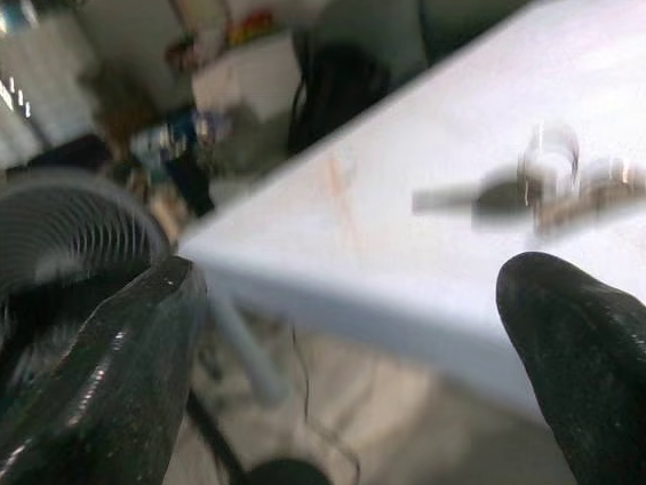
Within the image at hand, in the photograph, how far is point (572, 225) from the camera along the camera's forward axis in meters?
0.21

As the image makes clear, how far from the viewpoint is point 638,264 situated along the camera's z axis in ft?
0.57

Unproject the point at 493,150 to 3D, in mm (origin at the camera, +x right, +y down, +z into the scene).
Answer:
(114, -62, 313)

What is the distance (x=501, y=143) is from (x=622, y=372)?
0.923 ft

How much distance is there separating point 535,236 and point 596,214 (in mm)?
27

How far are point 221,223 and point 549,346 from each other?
1.086ft

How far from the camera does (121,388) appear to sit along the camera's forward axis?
0.06 meters

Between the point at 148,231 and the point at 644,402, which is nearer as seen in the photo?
the point at 644,402

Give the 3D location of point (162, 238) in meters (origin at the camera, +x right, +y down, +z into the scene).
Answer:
(-0.209, -0.005, 0.606)

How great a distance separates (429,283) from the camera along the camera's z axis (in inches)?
8.29

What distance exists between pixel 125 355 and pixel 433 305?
15.2cm

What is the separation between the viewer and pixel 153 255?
0.61 metres

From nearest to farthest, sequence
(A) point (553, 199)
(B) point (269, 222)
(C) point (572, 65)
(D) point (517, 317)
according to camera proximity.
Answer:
(D) point (517, 317), (A) point (553, 199), (B) point (269, 222), (C) point (572, 65)

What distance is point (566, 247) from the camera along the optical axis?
196mm

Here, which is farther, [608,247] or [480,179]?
[480,179]

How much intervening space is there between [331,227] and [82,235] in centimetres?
42.9

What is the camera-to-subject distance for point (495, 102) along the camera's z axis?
1.370ft

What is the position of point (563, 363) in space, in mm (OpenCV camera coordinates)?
(40, 20, 78)

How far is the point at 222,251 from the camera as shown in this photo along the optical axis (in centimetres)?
33.3

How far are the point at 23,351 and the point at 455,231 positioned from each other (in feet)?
1.93

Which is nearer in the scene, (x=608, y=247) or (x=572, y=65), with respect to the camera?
(x=608, y=247)

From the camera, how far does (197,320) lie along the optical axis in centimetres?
9.2

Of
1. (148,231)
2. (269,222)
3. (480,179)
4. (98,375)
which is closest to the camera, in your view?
(98,375)
